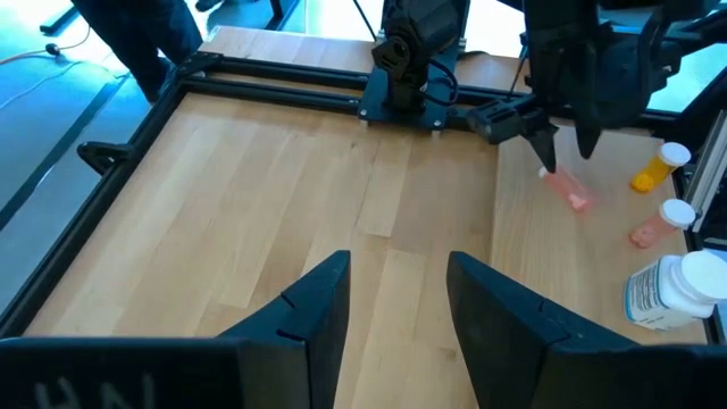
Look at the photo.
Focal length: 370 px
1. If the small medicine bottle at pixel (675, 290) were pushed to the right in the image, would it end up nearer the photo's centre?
no
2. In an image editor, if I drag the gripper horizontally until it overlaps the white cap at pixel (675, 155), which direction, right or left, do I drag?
right
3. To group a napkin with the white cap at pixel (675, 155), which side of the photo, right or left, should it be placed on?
right
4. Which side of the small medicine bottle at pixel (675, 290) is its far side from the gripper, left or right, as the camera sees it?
right
